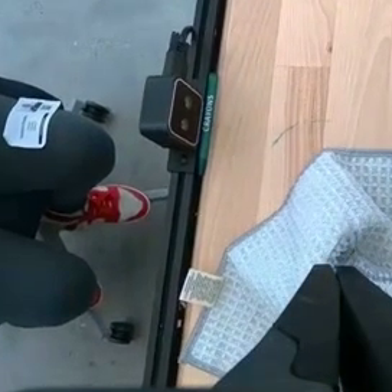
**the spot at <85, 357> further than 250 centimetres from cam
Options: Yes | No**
No

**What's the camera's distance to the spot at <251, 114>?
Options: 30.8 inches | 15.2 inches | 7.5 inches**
15.2 inches

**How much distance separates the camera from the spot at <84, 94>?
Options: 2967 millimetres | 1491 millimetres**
1491 millimetres

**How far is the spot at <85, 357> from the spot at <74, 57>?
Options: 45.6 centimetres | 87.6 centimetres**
87.6 centimetres

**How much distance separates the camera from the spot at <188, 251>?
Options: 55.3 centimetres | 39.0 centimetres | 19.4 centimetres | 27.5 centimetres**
39.0 centimetres

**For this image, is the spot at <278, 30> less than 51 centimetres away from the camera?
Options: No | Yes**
Yes

